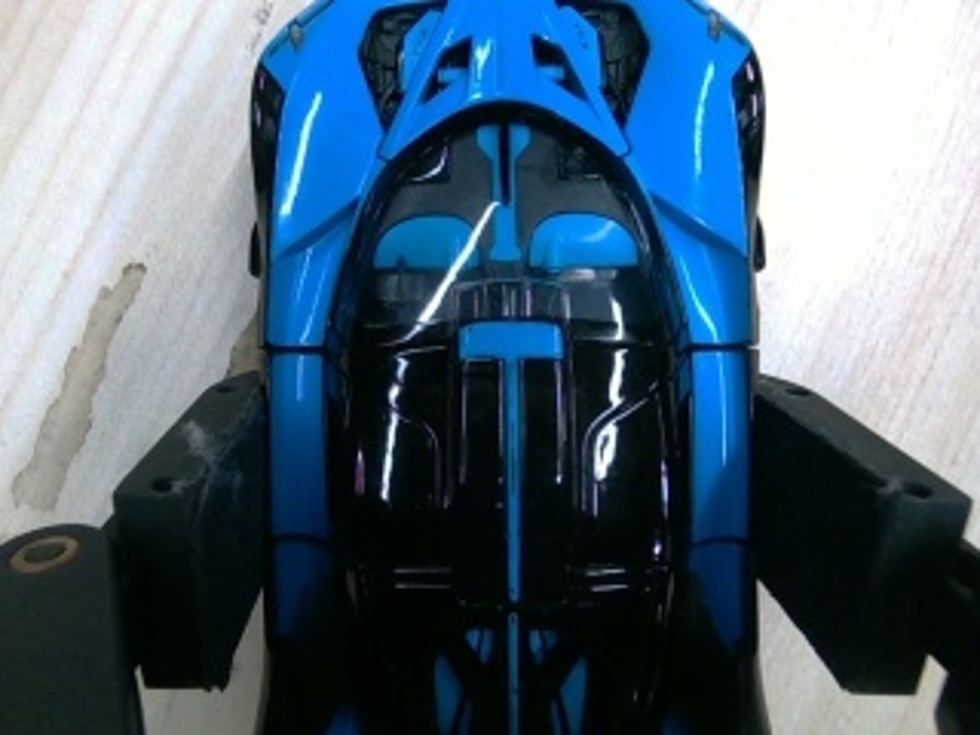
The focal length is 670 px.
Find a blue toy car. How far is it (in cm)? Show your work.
Pixel: (509, 145)
Edge pixels: (267, 365), (754, 365)
Size in the image = 754 - 267 = 487 px
Real size ~ 5.5 cm
Distance from the camera = focal length * real size / size in the image = 670 * 5.5 / 487 = 7.6 cm
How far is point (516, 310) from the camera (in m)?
0.071
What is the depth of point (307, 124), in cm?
7.6
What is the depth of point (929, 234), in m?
0.107
